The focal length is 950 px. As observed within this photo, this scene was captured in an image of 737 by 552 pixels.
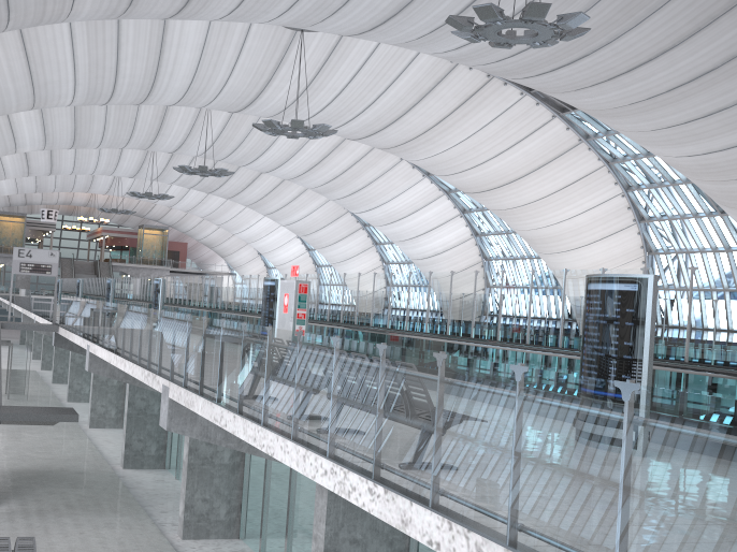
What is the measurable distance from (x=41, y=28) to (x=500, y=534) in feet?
134

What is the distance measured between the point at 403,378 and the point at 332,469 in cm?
158

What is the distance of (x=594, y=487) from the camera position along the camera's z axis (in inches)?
193

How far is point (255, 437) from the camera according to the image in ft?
33.6

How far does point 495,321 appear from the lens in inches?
703

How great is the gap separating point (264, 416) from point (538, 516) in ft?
16.6

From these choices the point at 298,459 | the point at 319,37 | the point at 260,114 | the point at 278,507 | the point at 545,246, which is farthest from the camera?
the point at 545,246

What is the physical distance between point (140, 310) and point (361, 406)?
10.5 meters

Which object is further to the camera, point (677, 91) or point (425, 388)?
point (677, 91)

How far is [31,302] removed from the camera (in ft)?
147

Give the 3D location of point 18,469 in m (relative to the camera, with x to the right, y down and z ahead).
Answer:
(-11.87, 6.59, 31.55)

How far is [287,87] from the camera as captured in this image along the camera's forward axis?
162 ft

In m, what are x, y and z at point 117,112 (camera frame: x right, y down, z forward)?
(-16.57, -10.83, 62.11)

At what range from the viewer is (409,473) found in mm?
6777

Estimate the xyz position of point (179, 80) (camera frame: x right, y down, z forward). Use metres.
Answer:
(-9.53, -9.91, 47.75)

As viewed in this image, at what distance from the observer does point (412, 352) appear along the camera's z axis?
6897 mm

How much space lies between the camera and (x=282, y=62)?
155ft

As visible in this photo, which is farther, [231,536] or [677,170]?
[677,170]

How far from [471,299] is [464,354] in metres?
3.17

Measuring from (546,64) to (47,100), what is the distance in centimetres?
2506

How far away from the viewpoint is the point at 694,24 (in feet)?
113

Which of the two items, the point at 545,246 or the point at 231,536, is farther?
the point at 545,246

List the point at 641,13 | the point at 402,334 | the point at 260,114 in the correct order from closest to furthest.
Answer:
the point at 402,334 → the point at 641,13 → the point at 260,114
